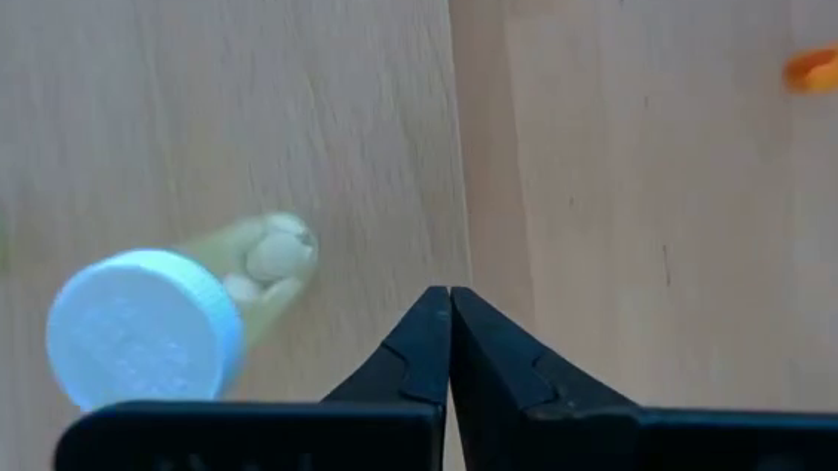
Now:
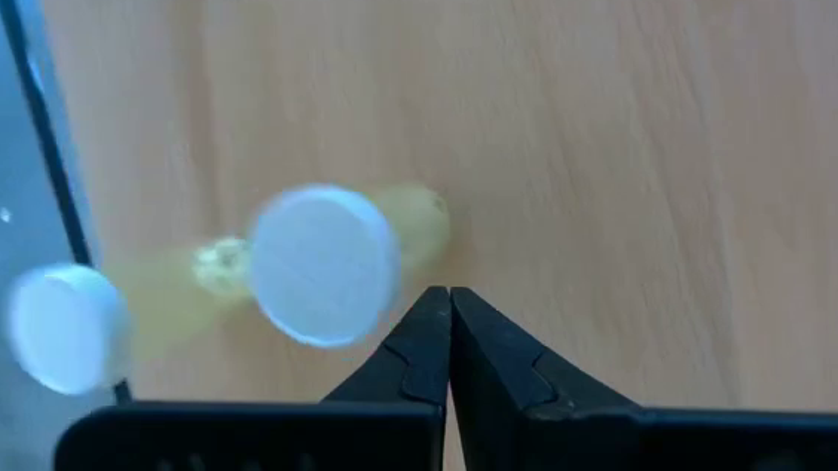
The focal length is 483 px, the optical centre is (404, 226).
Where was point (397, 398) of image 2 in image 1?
on the gripper
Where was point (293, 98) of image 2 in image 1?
[34, 48]
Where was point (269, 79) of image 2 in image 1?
[4, 21]
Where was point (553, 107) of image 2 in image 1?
[311, 86]
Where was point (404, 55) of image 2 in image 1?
[161, 14]
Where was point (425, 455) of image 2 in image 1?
on the gripper
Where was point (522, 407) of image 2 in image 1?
on the gripper
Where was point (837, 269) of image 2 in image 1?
[612, 255]
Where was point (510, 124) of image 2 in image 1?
[269, 99]
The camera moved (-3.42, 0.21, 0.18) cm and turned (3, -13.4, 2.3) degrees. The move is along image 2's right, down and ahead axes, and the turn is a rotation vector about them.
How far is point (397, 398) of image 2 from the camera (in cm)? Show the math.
Match in image 1: it moves with the camera, so can't triangulate
Depth by eye ≈ 6.0 cm
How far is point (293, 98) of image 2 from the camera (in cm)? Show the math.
Match in image 1: (34, 48)
Lens distortion: small
Corrected for the turn = (34, 48) rotated by (-3, 13.4, -2.3) degrees = (187, 108)
Parallax in x = 187 - 293 = -106 px
Pixels from centre = 187 - 404 = -217 px
Depth = (focal length × move right - pixels from centre × move ahead) / parallax = (483 × (-3.42) - (-217) × 0.18) / (-106) = (-1651.86 - (-39.06)) / (-106) = -1612.8 / (-106) = 15.2 cm
